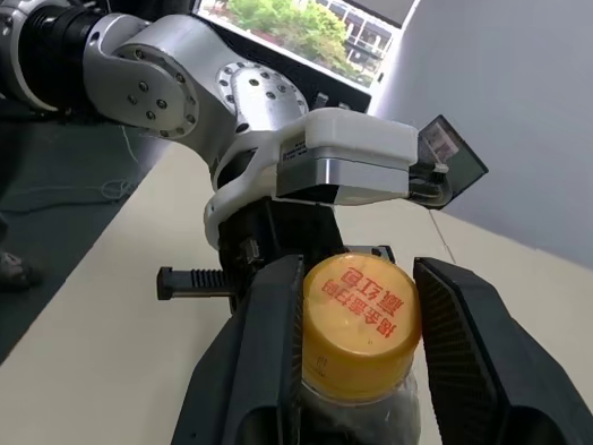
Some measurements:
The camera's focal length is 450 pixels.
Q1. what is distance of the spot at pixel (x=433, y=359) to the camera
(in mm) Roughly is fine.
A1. That's 89 mm.

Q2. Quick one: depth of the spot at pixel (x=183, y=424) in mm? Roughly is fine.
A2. Maybe 61 mm.

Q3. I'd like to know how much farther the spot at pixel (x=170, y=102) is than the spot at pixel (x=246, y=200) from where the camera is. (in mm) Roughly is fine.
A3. Just about 50 mm.

